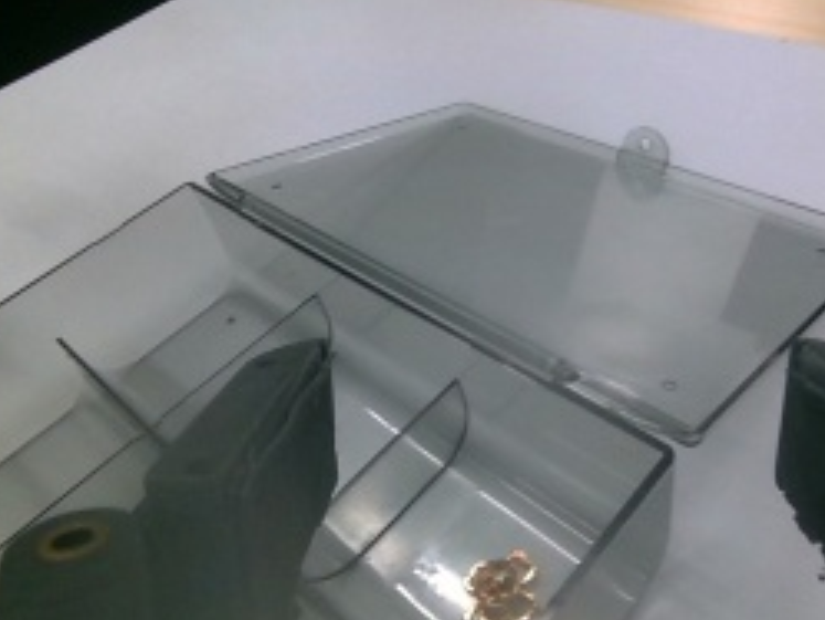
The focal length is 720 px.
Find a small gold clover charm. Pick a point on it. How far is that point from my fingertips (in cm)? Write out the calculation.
Where the fingertips would meet: pixel (549, 382), depth ≈ 11.2 cm
Small gold clover charm: pixel (505, 588), depth ≈ 16.8 cm
Ahead = object depth - fingertip depth = 16.8 - 11.2 = 5.6 cm
Right of the fingertips ≈ -0.6 cm
Down from the fingertips ≈ 5.1 cm
Total distance = sqrt(ahead^2 + right^2 + down^2) = sqrt(5.6^2 + (-0.6)^2 + 5.1^2) = 7.6 cm
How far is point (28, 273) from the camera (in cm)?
29.7
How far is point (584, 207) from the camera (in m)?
0.26
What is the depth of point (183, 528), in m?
0.07
